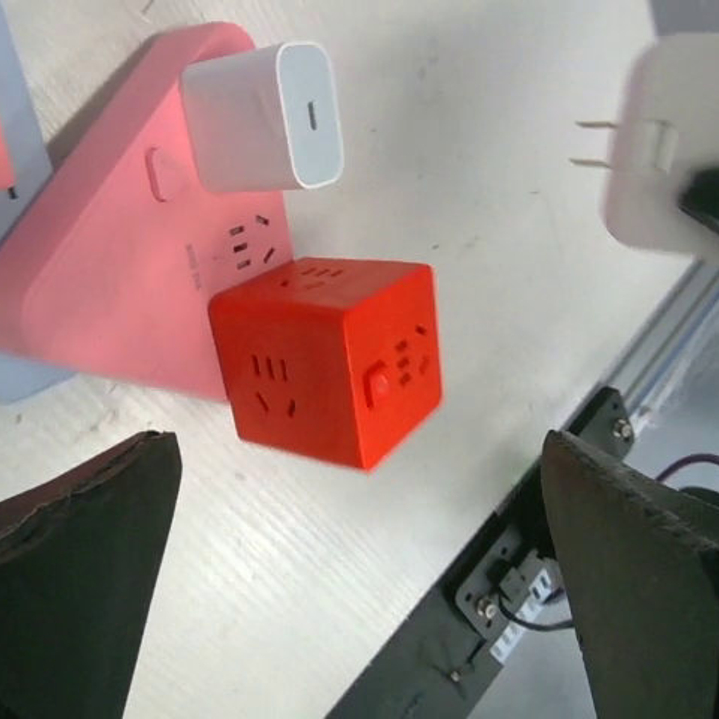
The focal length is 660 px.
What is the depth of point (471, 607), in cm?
44.3
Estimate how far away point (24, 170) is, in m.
0.20
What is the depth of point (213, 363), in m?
0.24
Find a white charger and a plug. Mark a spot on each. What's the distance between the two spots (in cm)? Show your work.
White charger: at (259, 116), depth ≈ 19.8 cm
Plug: at (709, 135), depth ≈ 19.4 cm
Gap across the image ≈ 13.6 cm
Depth gap = 19.8 - 19.4 = 0.4 cm
Straight-line distance = √(gap across the image² + depth gap²) = √(13.6² + 0.4²) = 13.6 cm
